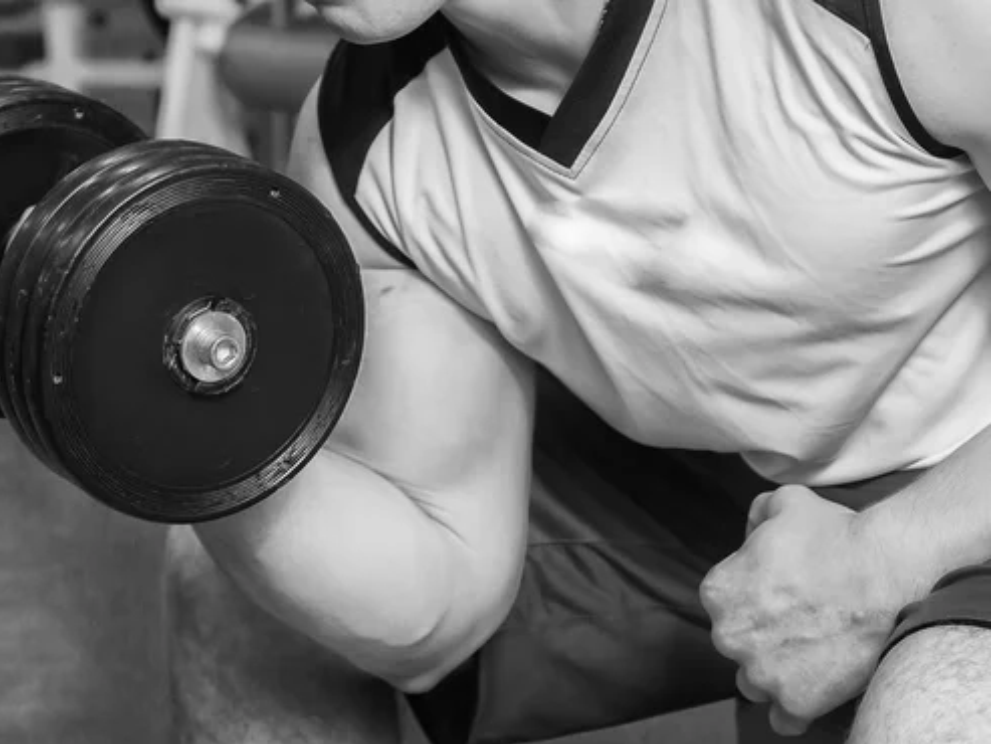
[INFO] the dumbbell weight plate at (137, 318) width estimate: 20.4 cm
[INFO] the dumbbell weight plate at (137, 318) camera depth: 153.8 cm
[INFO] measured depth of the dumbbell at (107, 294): 152.5 cm
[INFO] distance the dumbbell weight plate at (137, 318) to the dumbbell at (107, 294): 2.4 cm
